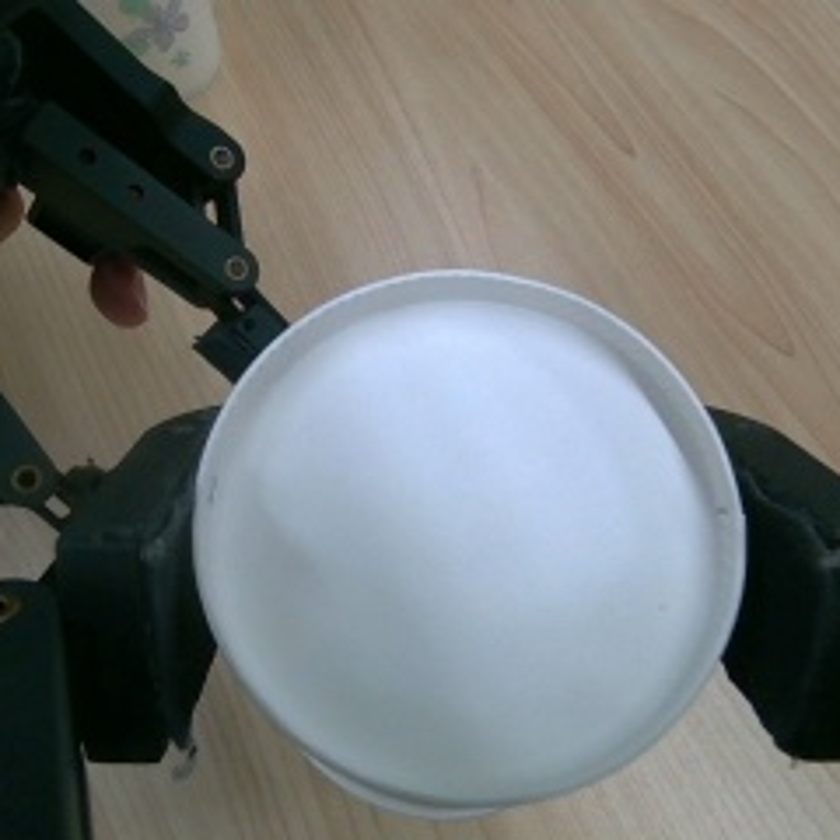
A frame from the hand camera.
the cup at (470, 509) width estimate (cm)	5.4
the cup at (470, 509) depth value (cm)	7.7
